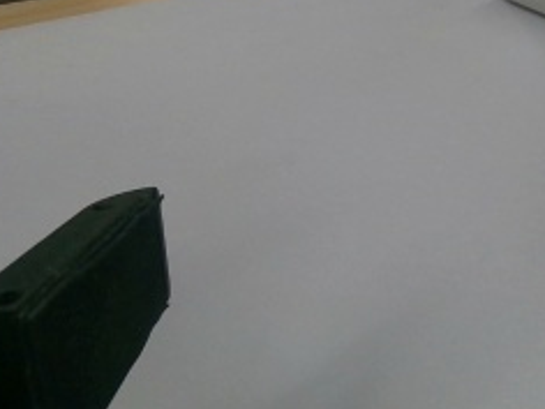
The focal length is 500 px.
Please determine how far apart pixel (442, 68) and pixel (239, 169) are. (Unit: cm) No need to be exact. ~17 cm
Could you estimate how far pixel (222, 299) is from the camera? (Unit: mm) Close to 194 mm.
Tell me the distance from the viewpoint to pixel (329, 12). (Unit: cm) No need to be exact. That's 38 cm.
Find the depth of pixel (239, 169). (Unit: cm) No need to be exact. 25 cm, roughly.
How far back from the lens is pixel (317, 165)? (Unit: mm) Depth: 250 mm.
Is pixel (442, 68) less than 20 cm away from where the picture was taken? nope
